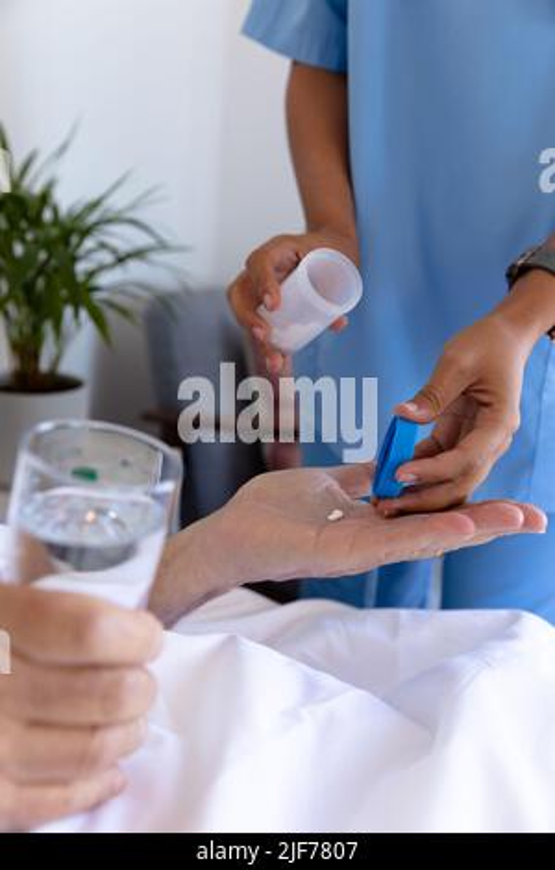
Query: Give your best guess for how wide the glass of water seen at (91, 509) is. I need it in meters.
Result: 0.072
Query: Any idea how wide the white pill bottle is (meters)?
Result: 0.038
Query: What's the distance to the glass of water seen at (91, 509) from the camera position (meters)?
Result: 0.651
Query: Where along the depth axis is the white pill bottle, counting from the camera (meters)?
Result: 0.884
